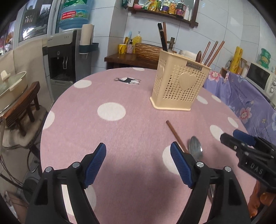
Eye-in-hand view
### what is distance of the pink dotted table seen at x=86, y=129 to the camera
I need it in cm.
Looks like 19.8 centimetres.

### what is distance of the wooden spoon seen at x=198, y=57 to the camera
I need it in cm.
Looks like 24.9 centimetres.

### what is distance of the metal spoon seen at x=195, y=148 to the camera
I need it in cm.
Looks like 18.1 centimetres.

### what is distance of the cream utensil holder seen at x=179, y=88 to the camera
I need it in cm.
Looks like 25.4 centimetres.

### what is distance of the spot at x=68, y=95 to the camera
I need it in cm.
Looks like 27.3 centimetres.

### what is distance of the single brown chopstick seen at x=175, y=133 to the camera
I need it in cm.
Looks like 22.7 centimetres.

